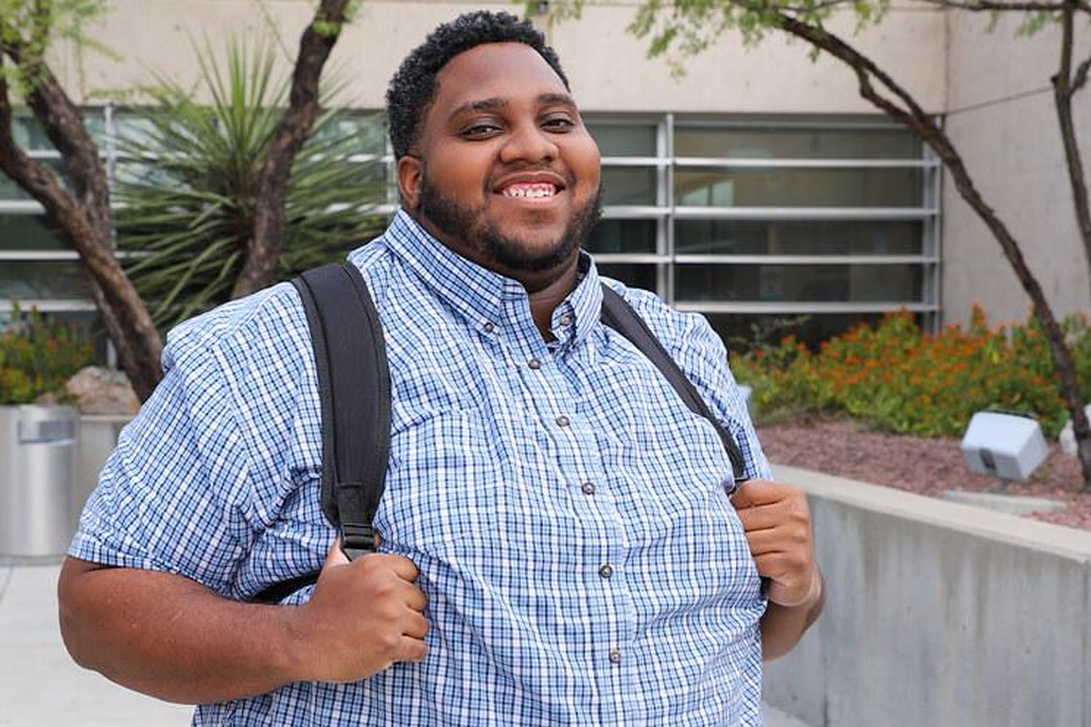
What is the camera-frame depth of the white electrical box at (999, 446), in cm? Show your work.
Edge pixels: (960, 446), (1049, 446)
Real size parallel to the image plane ≈ 33.3 cm
Size in pixels = 1049 - 960 = 89 px
Focal length ≈ 1820 px
Distance from the camera = focal length × real size / size in pixels = 1820 × 33.3 / 89 = 681.0 cm
